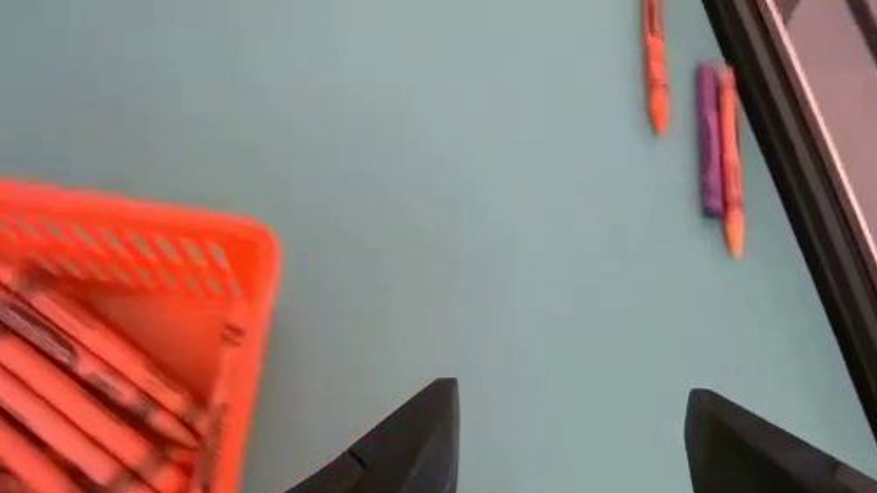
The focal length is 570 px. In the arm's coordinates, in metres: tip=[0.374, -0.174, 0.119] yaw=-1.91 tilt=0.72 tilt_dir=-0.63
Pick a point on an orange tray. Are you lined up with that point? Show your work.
Orange tray: at (100, 331)
Spot straight below the gripper: (474, 459)
Error right in the picture ≈ -0.120 m
Error up in the picture ≈ 0.034 m
Picture right, in the arm's axes = (cos(yaw), sin(yaw)) = (cos(-1.91), sin(-1.91)) = (-0.333, -0.943)
Picture up, in the arm's axes = (-sin(yaw), cos(yaw)) = (0.943, -0.333)
Move = error right × picture right + error up × picture up = -0.120 × (-0.333, -0.943) + 0.034 × (0.943, -0.333) = (0.072, 0.102) m
Target = tip + move = (0.374, -0.174) + (0.072, 0.102) = (0.446, -0.072) m
Distance to move = √(0.072² + 0.102²) = 0.125 m
Lined up (within 0.02 m)? 0.125 ≥ 0.02, so no
